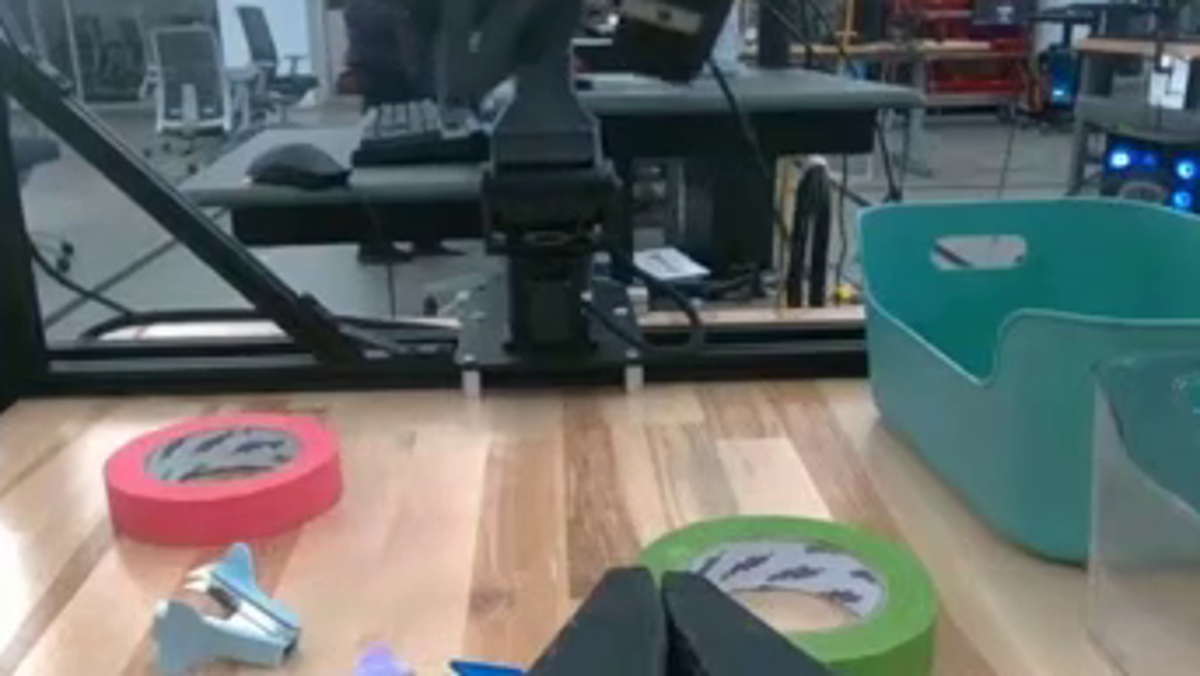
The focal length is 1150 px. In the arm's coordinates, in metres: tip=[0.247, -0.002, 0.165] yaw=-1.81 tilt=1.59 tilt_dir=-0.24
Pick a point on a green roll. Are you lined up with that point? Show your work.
Green roll: at (764, 555)
Spot straight below the gripper: below the image
Gap right in the image ~ 0.080 m
Gap up in the image ~ 0.340 m
Image right, in the arm's axes = (cos(yaw), sin(yaw)) = (cos(-1.81), sin(-1.81)) = (-0.237, -0.972)
Image up, in the arm's axes = (-sin(yaw), cos(yaw)) = (0.972, -0.237)
Move = gap right * image right + gap up * image up = 0.080 * (-0.237, -0.972) + 0.340 * (0.972, -0.237) = (0.312, -0.158) m
Target = tip + move = (0.247, -0.002) + (0.312, -0.158) = (0.559, -0.160) m
Distance to move = sqrt(0.312**2 + (-0.158)**2) = 0.350 m
Lined up (within 0.02 m)? 0.350 >= 0.02, so no
